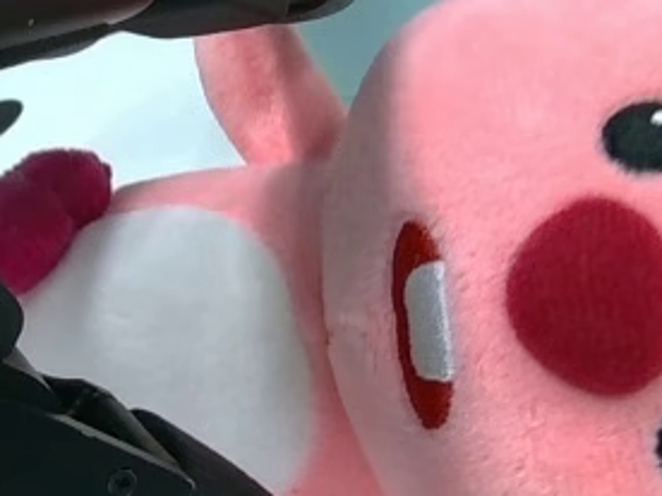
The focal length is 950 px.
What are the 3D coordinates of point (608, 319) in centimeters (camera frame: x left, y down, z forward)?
(-3.1, 0.8, 11.6)

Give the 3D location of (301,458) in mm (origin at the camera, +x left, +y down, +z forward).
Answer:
(5, 31, 140)

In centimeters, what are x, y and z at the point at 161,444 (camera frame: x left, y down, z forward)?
(1.9, 2.2, 10.6)

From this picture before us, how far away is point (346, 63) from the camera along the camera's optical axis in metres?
0.293

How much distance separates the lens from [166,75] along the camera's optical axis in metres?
0.426

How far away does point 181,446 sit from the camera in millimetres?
107

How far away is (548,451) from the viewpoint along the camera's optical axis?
0.387 ft

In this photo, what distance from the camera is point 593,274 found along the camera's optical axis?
0.116m

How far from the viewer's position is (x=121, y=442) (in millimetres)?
100

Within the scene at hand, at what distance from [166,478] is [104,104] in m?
0.345

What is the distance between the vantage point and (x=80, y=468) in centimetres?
9.5

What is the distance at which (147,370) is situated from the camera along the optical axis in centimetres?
13.9

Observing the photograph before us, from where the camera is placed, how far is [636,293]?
0.378 ft
